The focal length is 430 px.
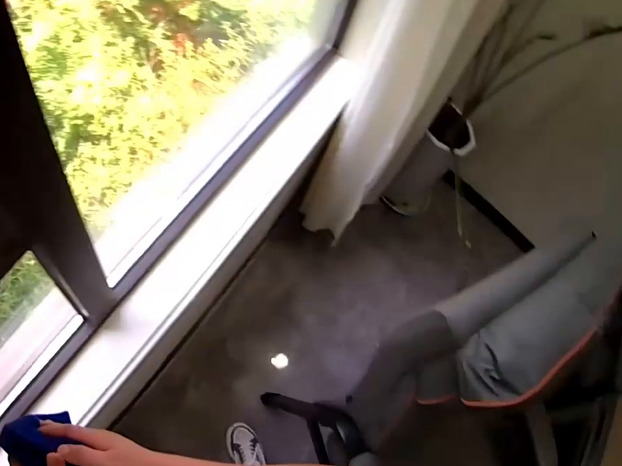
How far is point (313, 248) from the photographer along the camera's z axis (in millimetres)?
1764

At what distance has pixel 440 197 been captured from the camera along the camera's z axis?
1907 mm

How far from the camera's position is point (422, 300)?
5.588 ft

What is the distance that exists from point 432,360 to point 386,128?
2.214 feet

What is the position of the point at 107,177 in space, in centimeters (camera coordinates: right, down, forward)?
(-265.7, -76.6, 521.7)

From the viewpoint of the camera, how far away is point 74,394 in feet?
2.342

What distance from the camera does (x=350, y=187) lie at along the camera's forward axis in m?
1.428

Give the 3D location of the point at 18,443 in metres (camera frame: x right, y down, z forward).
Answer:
(-0.311, 0.242, 0.358)

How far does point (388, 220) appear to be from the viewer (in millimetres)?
1872

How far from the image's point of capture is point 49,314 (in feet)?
2.551

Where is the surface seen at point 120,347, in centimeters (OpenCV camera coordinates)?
(-37.8, 23.5, 79.1)

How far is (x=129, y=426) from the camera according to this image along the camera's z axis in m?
1.237

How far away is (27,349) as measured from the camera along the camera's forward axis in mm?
728

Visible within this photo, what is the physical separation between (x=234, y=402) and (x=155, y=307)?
2.320 feet
